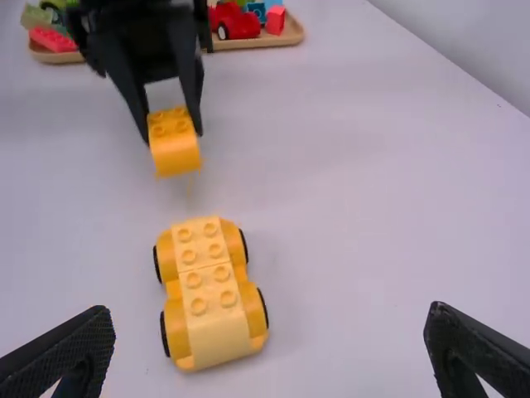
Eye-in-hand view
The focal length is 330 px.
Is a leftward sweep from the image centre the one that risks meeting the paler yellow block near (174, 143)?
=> yes
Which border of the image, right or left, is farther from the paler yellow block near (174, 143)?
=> right
